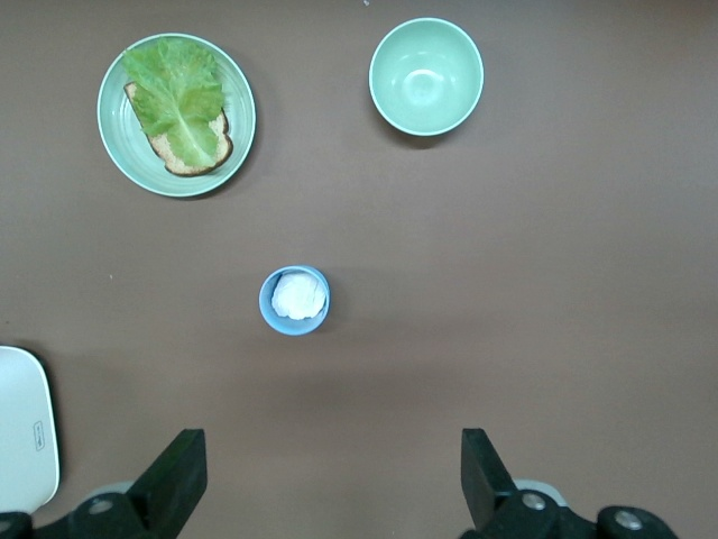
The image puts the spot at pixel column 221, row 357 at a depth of 61 cm.
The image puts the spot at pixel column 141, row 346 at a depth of 60 cm.
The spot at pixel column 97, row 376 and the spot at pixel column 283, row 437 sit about 28 cm from each other.
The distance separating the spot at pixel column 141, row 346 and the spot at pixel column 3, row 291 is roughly 20 cm.
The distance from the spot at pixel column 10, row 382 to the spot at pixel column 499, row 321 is 63 cm.
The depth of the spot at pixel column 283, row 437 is 62 cm.
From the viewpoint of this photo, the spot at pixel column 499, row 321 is 60 cm away.
